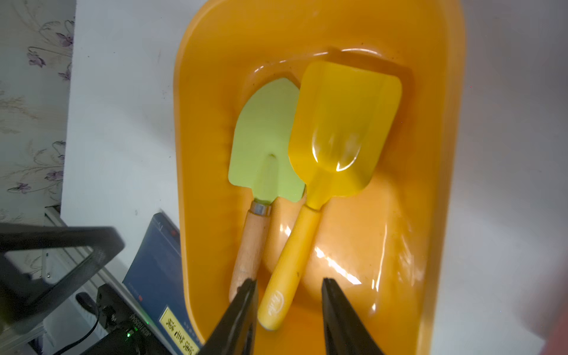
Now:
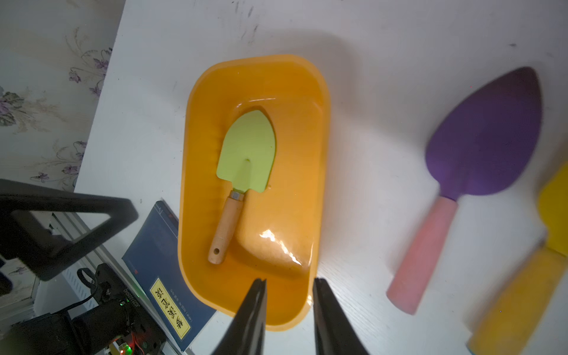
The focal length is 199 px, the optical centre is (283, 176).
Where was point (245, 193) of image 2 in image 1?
[272, 204]
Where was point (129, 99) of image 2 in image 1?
[104, 83]
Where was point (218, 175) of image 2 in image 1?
[231, 181]
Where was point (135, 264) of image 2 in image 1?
[139, 289]
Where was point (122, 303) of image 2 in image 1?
[129, 334]
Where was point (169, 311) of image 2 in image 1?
[184, 346]
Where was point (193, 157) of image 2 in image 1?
[193, 160]
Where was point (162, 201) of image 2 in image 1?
[162, 213]
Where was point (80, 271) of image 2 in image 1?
[79, 296]
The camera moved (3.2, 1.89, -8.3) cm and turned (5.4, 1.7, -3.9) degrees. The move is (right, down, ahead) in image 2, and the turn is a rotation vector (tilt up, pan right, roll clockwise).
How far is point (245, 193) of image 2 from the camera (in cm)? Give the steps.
Match in image 1: (272, 204)
Lens distortion: small
Corrected for the turn = (272, 204) rotated by (-5.4, -1.7, 3.9) degrees = (263, 222)
Shift in y = 222 - 193 = 29 px
Pixels from centre = 222 - 176 = 46 px
Depth = (focal length * move down - pixels from centre * move ahead) / shift = (199 * 1.89 - 46 * (-8.3)) / 29 = (376.11 - (-381.8)) / 29 = 757.91 / 29 = 26.1 cm
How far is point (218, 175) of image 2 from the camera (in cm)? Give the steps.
Match in image 1: (231, 181)
Lens distortion: small
Corrected for the turn = (231, 181) rotated by (-5.4, -1.7, 3.9) degrees = (223, 196)
Shift in y = 196 - 175 = 21 px
Pixels from centre = 196 - 176 = 20 px
Depth = (focal length * move down - pixels from centre * move ahead) / shift = (199 * 1.89 - 20 * (-8.3)) / 21 = (376.11 - (-166)) / 21 = 542.11 / 21 = 25.8 cm
